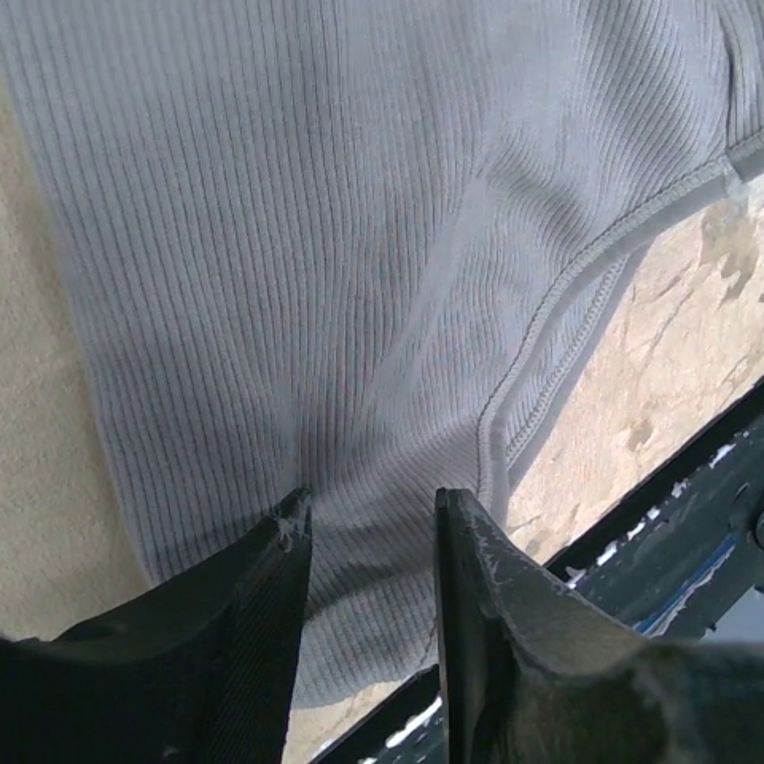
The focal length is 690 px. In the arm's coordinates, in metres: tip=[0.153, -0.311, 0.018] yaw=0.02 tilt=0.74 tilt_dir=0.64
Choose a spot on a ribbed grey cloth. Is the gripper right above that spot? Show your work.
Ribbed grey cloth: at (368, 183)
Going straight down, the gripper lands at: (357, 480)
Gap right in the image: about 0.003 m
Gap up in the image: about 0.066 m
Image right, in the arm's axes = (cos(yaw), sin(yaw)) = (cos(0.02), sin(0.02)) = (1.000, 0.020)
Image up, in the arm's axes = (-sin(yaw), cos(yaw)) = (-0.020, 1.000)
Move = gap right * image right + gap up * image up = 0.003 * (1.000, 0.020) + 0.066 * (-0.020, 1.000) = (0.002, 0.066) m
New position = tip + move = (0.153, -0.311) + (0.002, 0.066) = (0.155, -0.245) m
Length of the move = sqrt(0.002^2 + 0.066^2) = 0.066 m
Lined up (within 0.02 m)? 0.066 >= 0.02, so no
